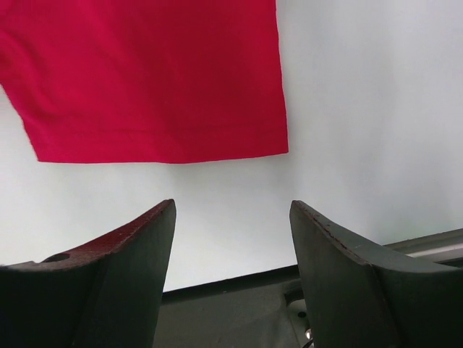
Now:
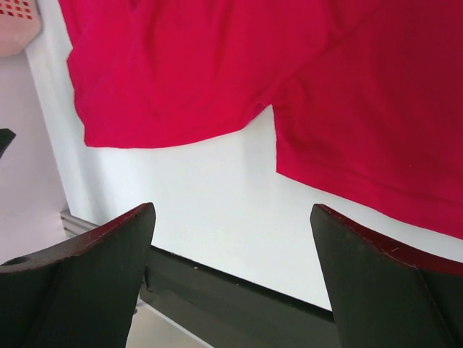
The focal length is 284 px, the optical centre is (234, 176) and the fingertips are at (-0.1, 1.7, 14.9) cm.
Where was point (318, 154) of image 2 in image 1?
[77, 123]
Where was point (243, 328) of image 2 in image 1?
out of view
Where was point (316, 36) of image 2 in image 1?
out of view
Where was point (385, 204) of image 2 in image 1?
[163, 152]
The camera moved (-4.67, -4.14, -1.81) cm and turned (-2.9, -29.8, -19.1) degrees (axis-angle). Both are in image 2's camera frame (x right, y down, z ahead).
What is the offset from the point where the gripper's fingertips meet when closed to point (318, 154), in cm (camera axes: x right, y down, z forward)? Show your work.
In image 1: (77, 123)
Lens distortion: small
Without the rotation = (77, 123) rotated by (2.9, 29.8, 19.1) degrees = (260, 94)
Parallax in y = 94 − 154 = -60 px
Pixels from centre = 94 − 176 = -82 px
Depth = (focal length × move down − pixels from centre × move ahead) / parallax = (284 × (-4.14) − (-82) × (-1.81)) / (-60) = (-1175.76 − 148.42) / (-60) = -1324.18 / (-60) = 22.1 cm
Right of the camera = (x − centre x) × depth / focal length = (318 − 234) × 22.1 / 284 = 6.5 cm
Down from the camera = (y − centre y) × depth / focal length = (154 − 176) × 22.1 / 284 = -1.7 cm
Offset = (right, down, depth) − fingertips = (6.5, -1.7, 22.1) − (-0.1, 1.7, 14.9) = (6.6, -3.4, 7.2) cm
If I closed now, would that point be between the fingertips? no
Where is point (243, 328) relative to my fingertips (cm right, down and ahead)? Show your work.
In image 1: out of view, so can't triangulate
Depth ≈ 34.3 cm
Right of the camera ≈ 1.0 cm
Down from the camera ≈ 18.5 cm
Offset = (right, down, depth) − fingertips = (1.0, 18.5, 34.3) − (-0.1, 1.7, 14.9) = (1.1, 16.8, 19.4) cm
If I closed now, would that point be between the fingertips? no
